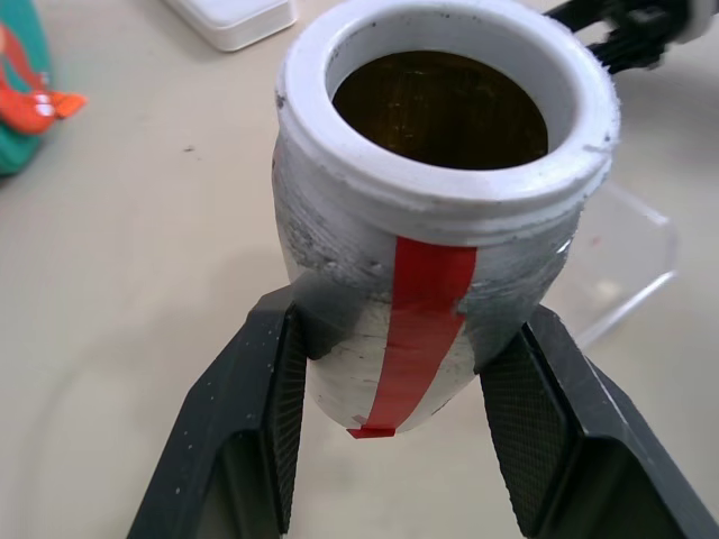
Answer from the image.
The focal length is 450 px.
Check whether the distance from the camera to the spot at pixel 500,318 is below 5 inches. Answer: yep
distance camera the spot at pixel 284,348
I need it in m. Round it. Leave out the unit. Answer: 0.07
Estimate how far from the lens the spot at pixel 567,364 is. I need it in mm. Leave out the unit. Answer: 66
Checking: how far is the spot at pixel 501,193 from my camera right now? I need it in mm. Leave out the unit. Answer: 50
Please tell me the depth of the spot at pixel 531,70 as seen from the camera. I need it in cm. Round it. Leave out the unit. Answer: 6
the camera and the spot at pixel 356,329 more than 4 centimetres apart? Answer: yep
